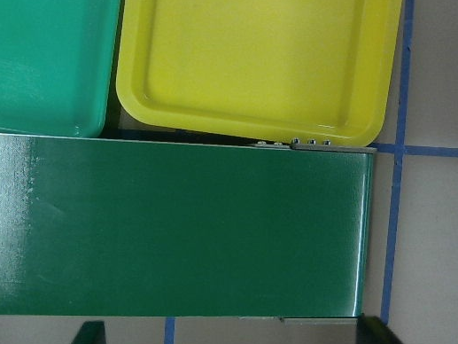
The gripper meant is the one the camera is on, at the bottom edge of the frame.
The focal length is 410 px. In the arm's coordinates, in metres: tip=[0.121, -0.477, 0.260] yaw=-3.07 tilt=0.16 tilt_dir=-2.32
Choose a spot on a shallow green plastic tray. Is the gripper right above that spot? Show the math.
Shallow green plastic tray: pixel (13, 41)
Spot straight below the gripper: (186, 246)
Gap right in the picture ≈ -0.156 m
Gap up in the picture ≈ 0.191 m
Picture right, in the arm's axes = (cos(yaw), sin(yaw)) = (cos(-3.07), sin(-3.07)) = (-0.997, -0.072)
Picture up, in the arm's axes = (-sin(yaw), cos(yaw)) = (0.072, -0.997)
Move = gap right × picture right + gap up × picture up = -0.156 × (-0.997, -0.072) + 0.191 × (0.072, -0.997) = (0.169, -0.179) m
Target = tip + move = (0.121, -0.477) + (0.169, -0.179) = (0.290, -0.656) m
Distance to move = √(0.169² + (-0.179)²) = 0.246 m
Lined up (within 0.02 m)? 0.246 ≥ 0.02, so no
